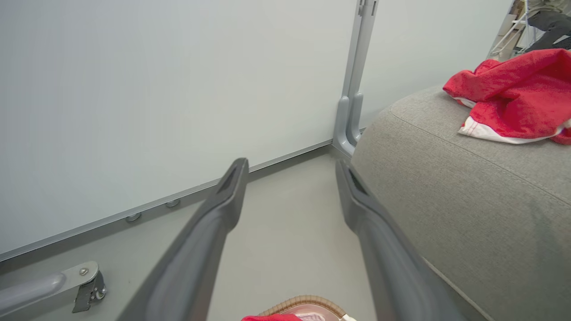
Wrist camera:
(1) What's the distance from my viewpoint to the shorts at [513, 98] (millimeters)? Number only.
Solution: 306
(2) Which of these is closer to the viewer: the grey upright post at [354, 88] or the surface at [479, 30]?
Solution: grey upright post at [354, 88]
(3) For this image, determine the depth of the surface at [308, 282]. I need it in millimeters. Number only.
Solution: 469
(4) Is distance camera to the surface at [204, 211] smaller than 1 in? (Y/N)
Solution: N.
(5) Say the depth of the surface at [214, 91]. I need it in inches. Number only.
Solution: 18.8
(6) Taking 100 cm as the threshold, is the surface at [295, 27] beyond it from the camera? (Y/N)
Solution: N.
